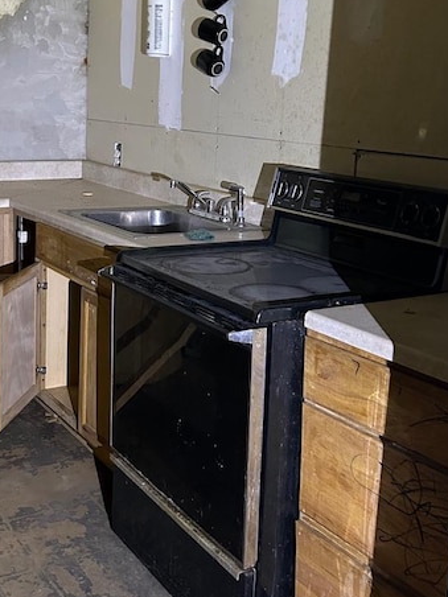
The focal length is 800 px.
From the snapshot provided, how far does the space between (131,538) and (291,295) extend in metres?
0.95

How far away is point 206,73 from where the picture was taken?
9.68 ft

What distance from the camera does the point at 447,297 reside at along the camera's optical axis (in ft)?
6.32

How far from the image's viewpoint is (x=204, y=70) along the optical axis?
2968mm

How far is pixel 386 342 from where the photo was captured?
5.11 ft

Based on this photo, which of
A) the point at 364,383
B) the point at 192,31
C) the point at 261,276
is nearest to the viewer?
the point at 364,383

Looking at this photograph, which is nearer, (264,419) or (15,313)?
(264,419)

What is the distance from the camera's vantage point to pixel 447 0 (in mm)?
2047

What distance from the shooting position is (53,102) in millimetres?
3860

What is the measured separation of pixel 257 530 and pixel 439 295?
27.5 inches

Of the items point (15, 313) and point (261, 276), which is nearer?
point (261, 276)

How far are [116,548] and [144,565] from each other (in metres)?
0.13

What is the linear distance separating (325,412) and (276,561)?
38 centimetres

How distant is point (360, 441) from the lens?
5.44 ft

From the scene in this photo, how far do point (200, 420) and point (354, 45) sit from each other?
1.21 m

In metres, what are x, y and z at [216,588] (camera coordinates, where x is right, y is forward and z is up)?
(-0.02, 1.97, -0.69)

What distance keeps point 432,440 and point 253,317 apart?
45cm

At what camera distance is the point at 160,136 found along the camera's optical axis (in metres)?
3.35

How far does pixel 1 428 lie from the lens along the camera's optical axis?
2850 mm

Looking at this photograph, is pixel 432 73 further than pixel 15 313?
No

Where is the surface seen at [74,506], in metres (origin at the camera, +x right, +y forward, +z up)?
(-0.49, 2.66, -0.67)

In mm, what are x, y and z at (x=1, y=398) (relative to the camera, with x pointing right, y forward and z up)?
(-777, 2811, -346)

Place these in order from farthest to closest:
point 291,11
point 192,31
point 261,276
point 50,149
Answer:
point 50,149 → point 192,31 → point 291,11 → point 261,276
